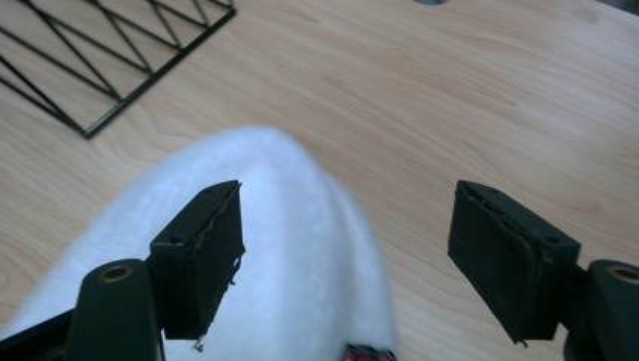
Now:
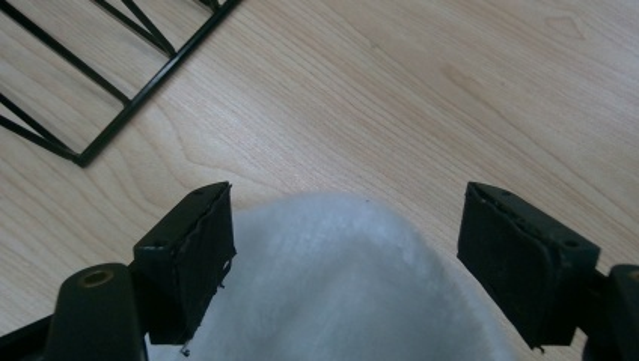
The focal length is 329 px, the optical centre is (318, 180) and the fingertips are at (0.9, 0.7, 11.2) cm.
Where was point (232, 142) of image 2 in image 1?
[189, 121]
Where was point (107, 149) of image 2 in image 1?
[105, 129]
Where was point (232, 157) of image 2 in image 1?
[189, 129]
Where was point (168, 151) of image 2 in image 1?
[146, 128]
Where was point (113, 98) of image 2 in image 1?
[111, 100]
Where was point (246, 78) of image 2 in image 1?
[199, 87]
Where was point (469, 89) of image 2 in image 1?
[340, 87]
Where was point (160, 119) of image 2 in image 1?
[142, 111]
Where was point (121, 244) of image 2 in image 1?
[112, 183]
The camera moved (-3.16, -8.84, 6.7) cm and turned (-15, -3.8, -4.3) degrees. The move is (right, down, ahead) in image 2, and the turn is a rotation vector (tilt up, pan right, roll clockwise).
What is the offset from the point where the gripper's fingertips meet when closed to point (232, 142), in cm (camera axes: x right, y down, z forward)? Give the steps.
Same point in image 1: (189, 121)
Lens distortion: small
With the camera's turn undone = (189, 121) rotated by (15, 3.8, 4.3) degrees = (212, 18)
Shift in y = 18 - 142 = -124 px
Pixels from centre = 18 - 180 = -162 px
Depth = (focal length * move down - pixels from centre * move ahead) / shift = (329 * (-8.84) - (-162) * 6.7) / (-124) = (-2908.36 - (-1085.4)) / (-124) = -1822.96 / (-124) = 14.7 cm
Right of the camera = (x - centre x) * depth / focal length = (232 - 318) * 14.7 / 329 = -3.8 cm
Down from the camera = (y - centre y) * depth / focal length = (142 - 180) * 14.7 / 329 = -1.7 cm
From the fingertips = (right, down, depth) - fingertips = (-3.8, -1.7, 14.7) - (0.9, 0.7, 11.2) = (-4.7, -2.4, 3.5) cm
Between the fingers? no
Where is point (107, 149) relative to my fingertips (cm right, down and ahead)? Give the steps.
Same point in image 1: (105, 129)
Lens distortion: small
With the camera's turn undone = (105, 129) rotated by (15, 3.8, 4.3) degrees = (126, 23)
Shift in y = 23 - 149 = -126 px
Pixels from centre = 23 - 180 = -157 px
Depth = (focal length * move down - pixels from centre * move ahead) / shift = (329 * (-8.84) - (-157) * 6.7) / (-126) = (-2908.36 - (-1051.9)) / (-126) = -1856.46 / (-126) = 14.7 cm
Right of the camera = (x - centre x) * depth / focal length = (107 - 318) * 14.7 / 329 = -9.4 cm
Down from the camera = (y - centre y) * depth / focal length = (149 - 180) * 14.7 / 329 = -1.4 cm
From the fingertips = (right, down, depth) - fingertips = (-9.4, -1.4, 14.7) - (0.9, 0.7, 11.2) = (-10.3, -2.1, 3.5) cm
Between the fingers? no
